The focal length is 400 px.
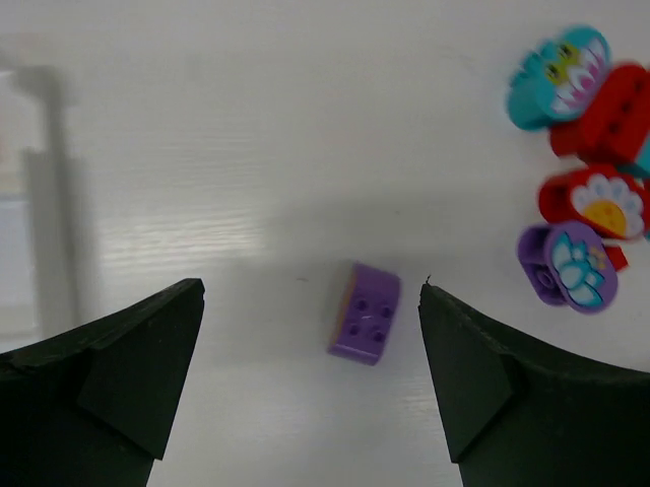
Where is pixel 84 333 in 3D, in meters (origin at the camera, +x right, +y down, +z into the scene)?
(-0.056, 0.020, 0.092)

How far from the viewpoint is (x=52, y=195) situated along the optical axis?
233 mm

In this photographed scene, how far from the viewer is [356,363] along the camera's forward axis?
10.56 inches

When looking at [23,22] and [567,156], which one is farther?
[567,156]

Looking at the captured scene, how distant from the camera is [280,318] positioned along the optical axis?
0.262 metres

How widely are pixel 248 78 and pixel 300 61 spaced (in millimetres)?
36

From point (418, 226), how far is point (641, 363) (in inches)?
7.79

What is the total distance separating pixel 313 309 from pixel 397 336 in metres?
0.060

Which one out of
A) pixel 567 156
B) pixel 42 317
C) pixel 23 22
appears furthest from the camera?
pixel 567 156

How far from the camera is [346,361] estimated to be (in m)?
0.267

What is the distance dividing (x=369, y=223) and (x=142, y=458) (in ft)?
0.638

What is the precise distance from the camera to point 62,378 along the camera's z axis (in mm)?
71

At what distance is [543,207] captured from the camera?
27.5 centimetres

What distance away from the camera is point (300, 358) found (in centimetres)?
26.4

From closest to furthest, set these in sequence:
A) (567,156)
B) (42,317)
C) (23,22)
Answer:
(42,317), (23,22), (567,156)

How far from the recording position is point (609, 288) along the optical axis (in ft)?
0.830

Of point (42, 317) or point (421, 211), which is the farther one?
point (421, 211)

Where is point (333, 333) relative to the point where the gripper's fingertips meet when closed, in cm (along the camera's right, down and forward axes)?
(1.2, 4.0, 11.2)

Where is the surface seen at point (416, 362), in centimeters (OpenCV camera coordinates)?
(6.3, 7.9, 27.3)

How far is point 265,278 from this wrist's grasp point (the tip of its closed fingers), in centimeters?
11.6

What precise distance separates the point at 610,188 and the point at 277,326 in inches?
9.10

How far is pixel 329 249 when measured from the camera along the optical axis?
0.868 ft

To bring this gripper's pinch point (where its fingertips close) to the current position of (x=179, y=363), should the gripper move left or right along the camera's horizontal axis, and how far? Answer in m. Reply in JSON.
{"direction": "left", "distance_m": 0.041}

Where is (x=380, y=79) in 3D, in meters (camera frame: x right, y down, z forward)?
(0.037, -0.112, 0.266)

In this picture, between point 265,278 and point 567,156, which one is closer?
point 265,278

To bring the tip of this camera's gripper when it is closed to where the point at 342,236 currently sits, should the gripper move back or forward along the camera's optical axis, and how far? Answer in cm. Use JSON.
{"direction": "forward", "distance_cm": 11.6}

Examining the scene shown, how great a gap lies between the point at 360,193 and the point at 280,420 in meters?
0.160
